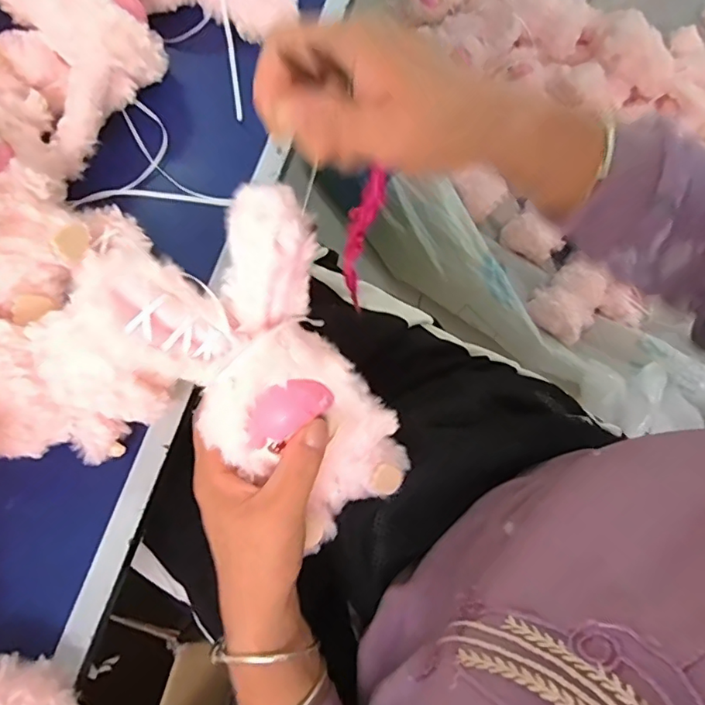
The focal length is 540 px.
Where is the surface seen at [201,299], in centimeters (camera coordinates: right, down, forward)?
(-8.6, -3.0, 30.6)

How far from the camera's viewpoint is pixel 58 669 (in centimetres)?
33.4

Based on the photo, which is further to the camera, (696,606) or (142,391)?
(142,391)

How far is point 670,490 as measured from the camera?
252mm

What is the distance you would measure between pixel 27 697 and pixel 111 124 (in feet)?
1.312

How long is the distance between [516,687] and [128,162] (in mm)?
435

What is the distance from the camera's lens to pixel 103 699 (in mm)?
644

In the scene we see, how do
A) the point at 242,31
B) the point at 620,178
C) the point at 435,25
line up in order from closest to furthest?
the point at 620,178
the point at 242,31
the point at 435,25

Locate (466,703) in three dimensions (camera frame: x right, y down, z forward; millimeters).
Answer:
(51, 156, 239)

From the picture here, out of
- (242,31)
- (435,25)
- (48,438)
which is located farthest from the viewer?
(435,25)

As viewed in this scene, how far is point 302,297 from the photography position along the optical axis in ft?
1.040

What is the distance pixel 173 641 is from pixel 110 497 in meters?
0.292

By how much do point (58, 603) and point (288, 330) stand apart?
0.795 feet

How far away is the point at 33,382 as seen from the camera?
0.324 metres

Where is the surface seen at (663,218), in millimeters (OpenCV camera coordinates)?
(185, -80, 319)

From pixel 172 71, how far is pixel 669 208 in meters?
0.400

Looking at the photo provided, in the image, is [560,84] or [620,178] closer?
[620,178]

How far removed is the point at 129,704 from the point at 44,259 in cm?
58.5

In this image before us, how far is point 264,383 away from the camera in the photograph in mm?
299

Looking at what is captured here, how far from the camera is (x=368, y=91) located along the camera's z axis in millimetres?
252

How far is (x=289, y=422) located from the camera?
0.307 metres

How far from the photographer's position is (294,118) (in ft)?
0.853

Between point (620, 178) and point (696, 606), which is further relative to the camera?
point (620, 178)
